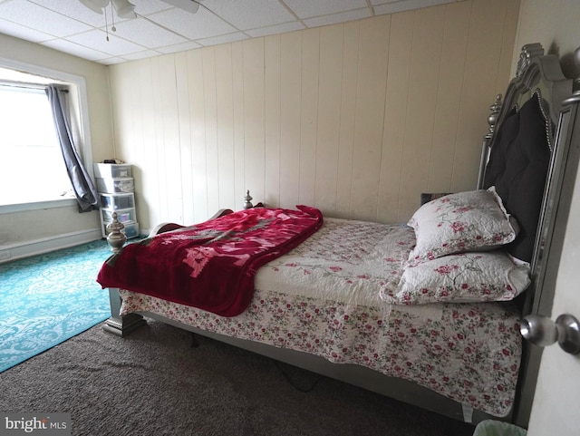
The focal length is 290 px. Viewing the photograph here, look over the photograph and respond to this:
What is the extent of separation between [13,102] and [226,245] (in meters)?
3.69

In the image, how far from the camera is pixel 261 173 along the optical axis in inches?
128

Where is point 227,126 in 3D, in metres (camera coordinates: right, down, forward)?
(-0.71, -1.04, 3.34)

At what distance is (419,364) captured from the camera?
1.17 meters

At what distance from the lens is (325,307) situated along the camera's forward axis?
1317 millimetres

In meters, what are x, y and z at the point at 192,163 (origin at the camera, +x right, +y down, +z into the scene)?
(-1.20, -0.67, 3.63)

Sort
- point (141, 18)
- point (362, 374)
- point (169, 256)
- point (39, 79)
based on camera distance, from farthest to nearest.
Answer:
point (39, 79) → point (141, 18) → point (169, 256) → point (362, 374)

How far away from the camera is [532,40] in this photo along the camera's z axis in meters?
1.77

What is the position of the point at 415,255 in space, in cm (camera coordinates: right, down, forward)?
(61, 18, 143)

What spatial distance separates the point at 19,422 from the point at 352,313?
1503 millimetres

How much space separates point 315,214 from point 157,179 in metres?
2.40

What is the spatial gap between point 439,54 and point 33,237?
468cm

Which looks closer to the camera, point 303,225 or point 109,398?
point 109,398

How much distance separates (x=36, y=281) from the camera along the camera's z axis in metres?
2.75

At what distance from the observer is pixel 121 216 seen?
13.0 ft

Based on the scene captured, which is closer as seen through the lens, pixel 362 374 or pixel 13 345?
pixel 362 374

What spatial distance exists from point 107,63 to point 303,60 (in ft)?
9.15

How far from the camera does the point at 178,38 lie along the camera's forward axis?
304 cm

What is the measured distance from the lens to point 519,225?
117 cm

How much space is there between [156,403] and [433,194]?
2327 mm

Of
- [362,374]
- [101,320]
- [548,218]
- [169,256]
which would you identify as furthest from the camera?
[101,320]

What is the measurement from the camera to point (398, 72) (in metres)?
2.54
